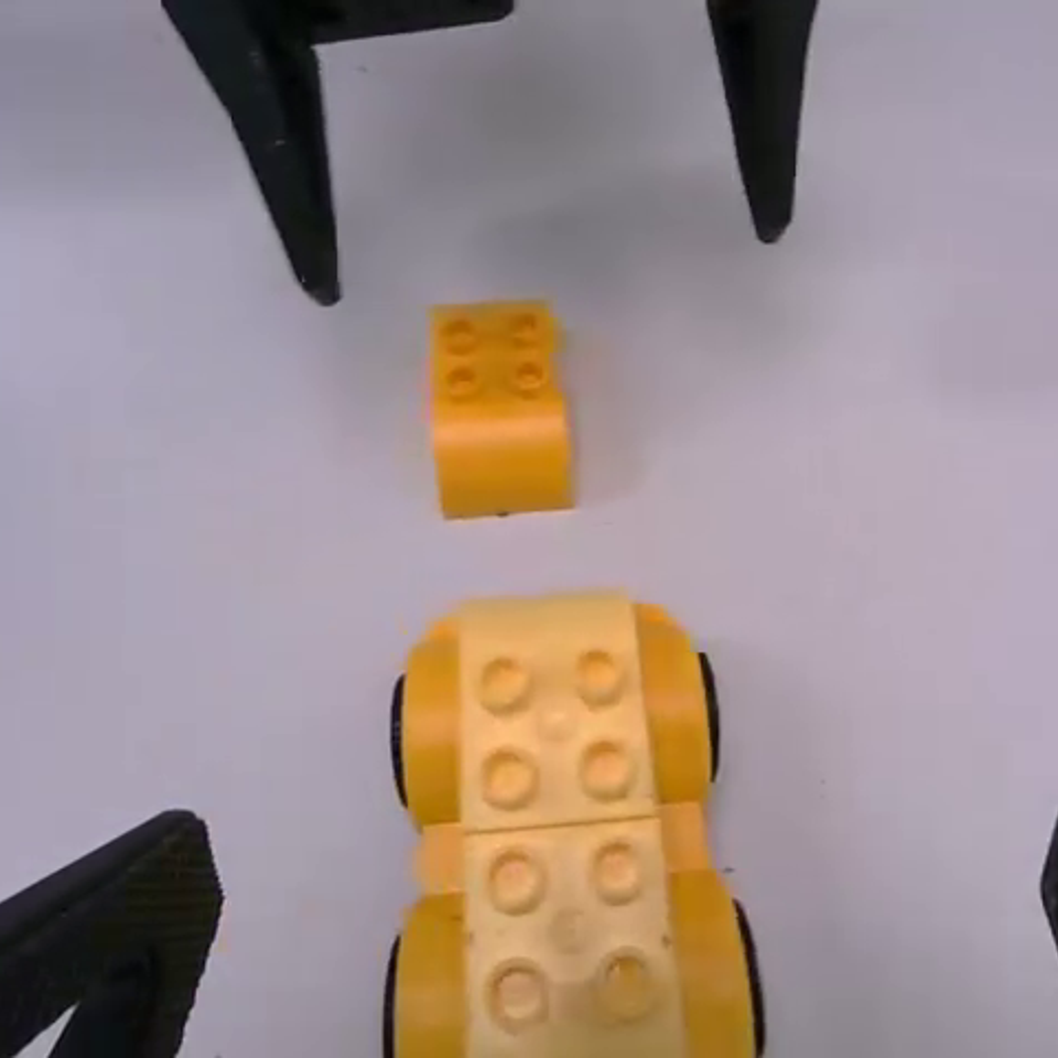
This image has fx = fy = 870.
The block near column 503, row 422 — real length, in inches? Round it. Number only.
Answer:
2
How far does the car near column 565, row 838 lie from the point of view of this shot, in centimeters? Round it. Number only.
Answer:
14
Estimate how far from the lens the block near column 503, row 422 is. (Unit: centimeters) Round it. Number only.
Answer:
20
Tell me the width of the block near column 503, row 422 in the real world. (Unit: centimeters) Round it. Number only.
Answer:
3
